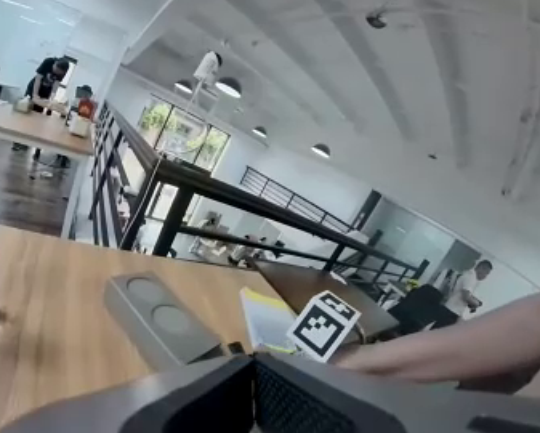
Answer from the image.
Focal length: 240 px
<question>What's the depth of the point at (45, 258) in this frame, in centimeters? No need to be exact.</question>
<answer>42 cm</answer>
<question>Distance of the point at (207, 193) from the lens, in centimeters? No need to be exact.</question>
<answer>97 cm</answer>
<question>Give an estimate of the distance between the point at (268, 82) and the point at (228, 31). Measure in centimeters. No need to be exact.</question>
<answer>169 cm</answer>
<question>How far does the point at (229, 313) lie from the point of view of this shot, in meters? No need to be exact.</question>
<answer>0.66 m</answer>
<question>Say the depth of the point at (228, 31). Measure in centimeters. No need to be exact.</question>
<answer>414 cm</answer>
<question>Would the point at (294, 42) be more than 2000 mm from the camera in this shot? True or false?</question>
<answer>true</answer>
